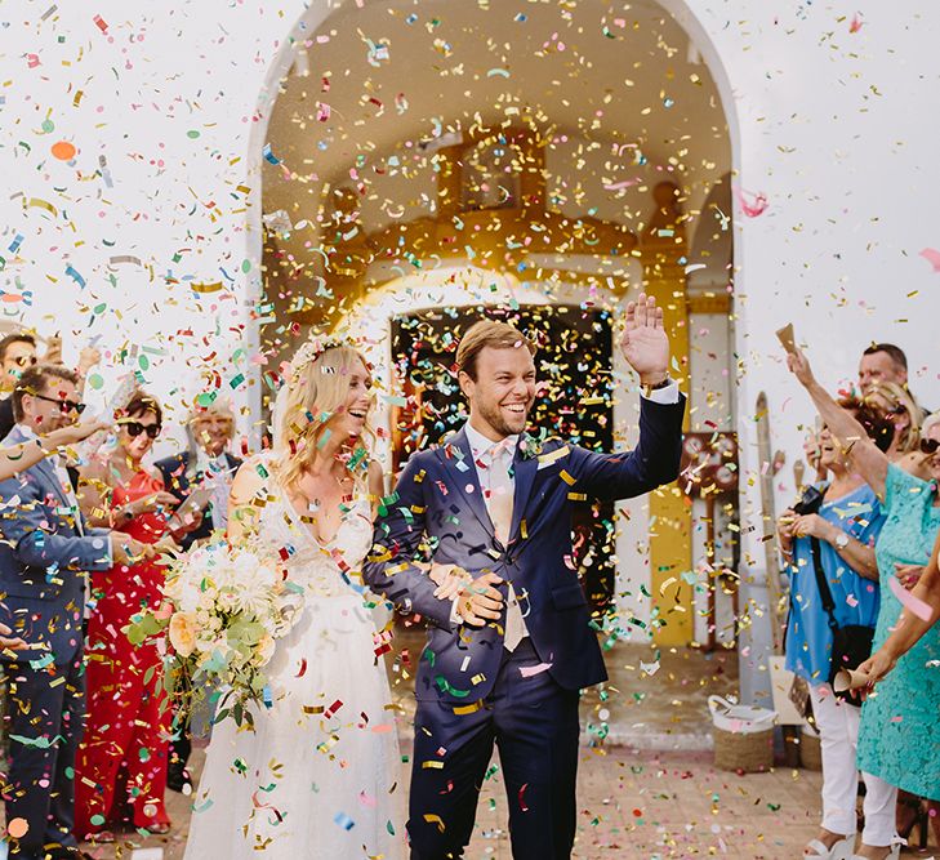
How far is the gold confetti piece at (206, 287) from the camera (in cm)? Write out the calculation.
Endpoints: (190, 287), (223, 287)
Actual span: about 20.1 cm
Span in the image = 223 - 190 = 33 px
Focal length: about 1040 px
Depth = focal length * actual span / span in the image = 1040 * 20.1 / 33 = 633.5 cm
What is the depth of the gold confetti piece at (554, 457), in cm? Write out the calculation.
Endpoints: (538, 463), (569, 450)
Actual span: about 10.7 cm
Span in the image = sqrt((569 - 538)^2 + (463 - 450)^2) = 34 px
Depth = focal length * actual span / span in the image = 1040 * 10.7 / 34 = 327.3 cm
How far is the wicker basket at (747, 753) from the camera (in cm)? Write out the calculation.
Endpoints: (712, 750), (774, 750)
Actual span: about 34.5 cm
Span in the image = 774 - 712 = 62 px
Depth = focal length * actual span / span in the image = 1040 * 34.5 / 62 = 578.7 cm
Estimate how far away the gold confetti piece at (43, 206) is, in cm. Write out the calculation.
Endpoints: (28, 200), (58, 210)
Actual span: about 18.3 cm
Span in the image = sqrt((58 - 28)^2 + (210 - 200)^2) = 32 px
Depth = focal length * actual span / span in the image = 1040 * 18.3 / 32 = 594.8 cm
